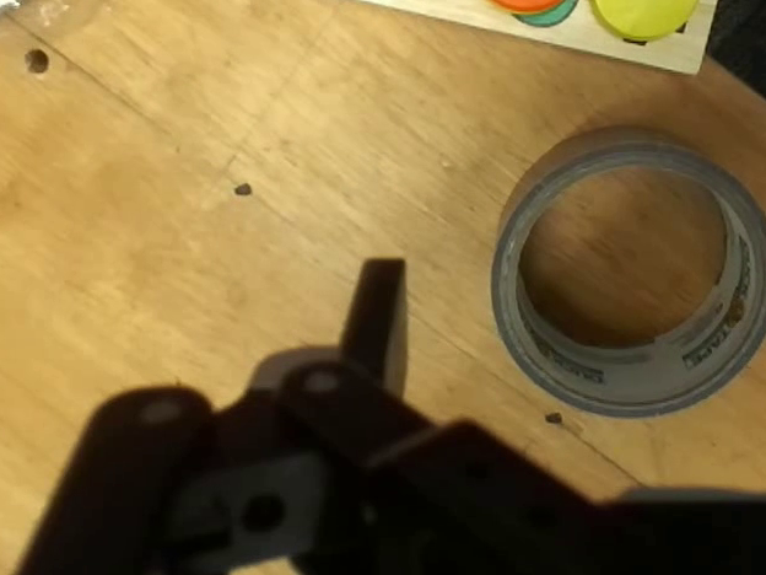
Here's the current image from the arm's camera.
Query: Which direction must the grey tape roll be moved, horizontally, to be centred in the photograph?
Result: left
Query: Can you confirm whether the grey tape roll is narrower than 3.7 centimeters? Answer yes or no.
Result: no
